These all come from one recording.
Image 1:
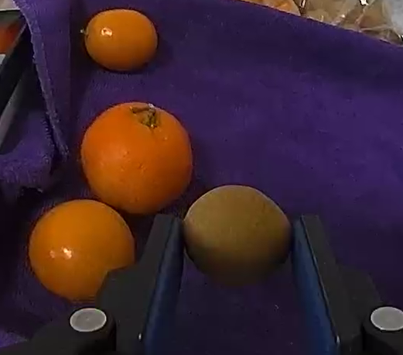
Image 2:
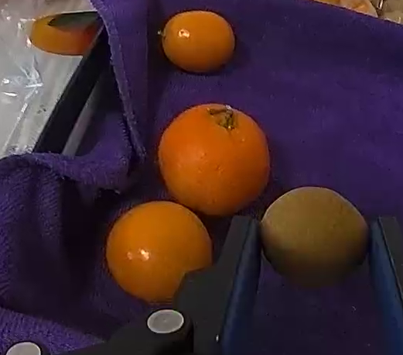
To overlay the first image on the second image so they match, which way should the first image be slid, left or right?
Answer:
right
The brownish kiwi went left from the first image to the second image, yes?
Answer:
no
